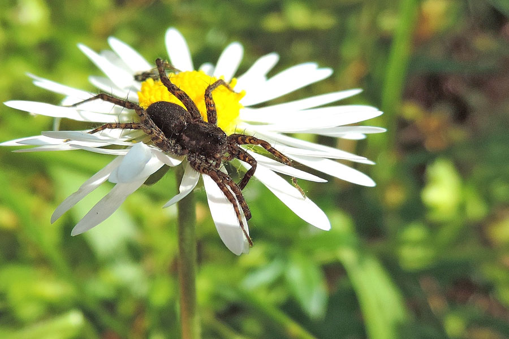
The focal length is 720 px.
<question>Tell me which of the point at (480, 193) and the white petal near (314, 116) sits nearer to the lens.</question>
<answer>white petal near (314, 116)</answer>
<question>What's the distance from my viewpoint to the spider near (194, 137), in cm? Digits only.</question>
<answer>4.5</answer>
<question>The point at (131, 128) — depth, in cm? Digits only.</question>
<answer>4.3</answer>
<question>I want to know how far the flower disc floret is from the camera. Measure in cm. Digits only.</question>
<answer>4.6</answer>
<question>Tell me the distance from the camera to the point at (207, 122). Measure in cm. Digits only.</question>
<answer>4.6</answer>
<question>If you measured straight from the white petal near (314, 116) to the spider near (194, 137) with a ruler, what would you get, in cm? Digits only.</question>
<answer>0.8</answer>
